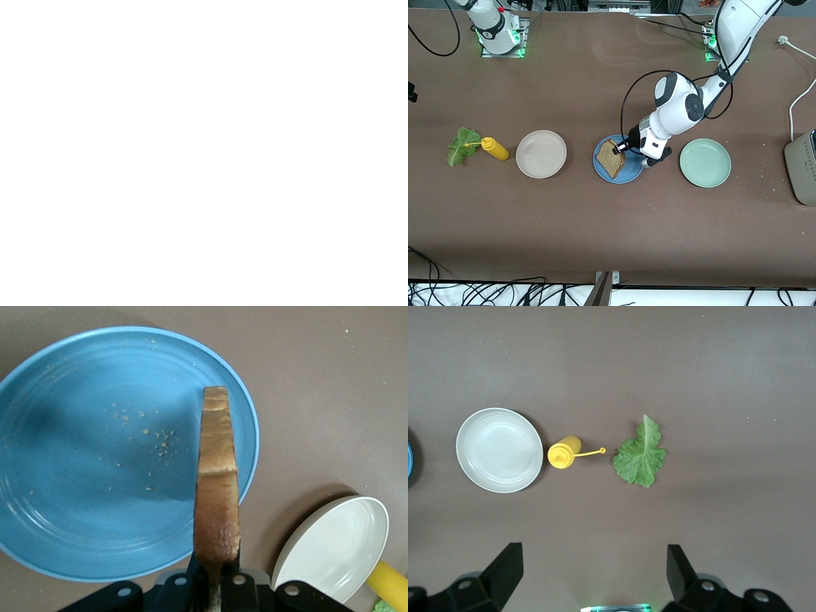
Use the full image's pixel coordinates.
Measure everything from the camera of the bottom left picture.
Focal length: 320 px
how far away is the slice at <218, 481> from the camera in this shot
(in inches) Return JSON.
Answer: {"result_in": 5.5}
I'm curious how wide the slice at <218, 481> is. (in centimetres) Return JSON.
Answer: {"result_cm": 1.8}
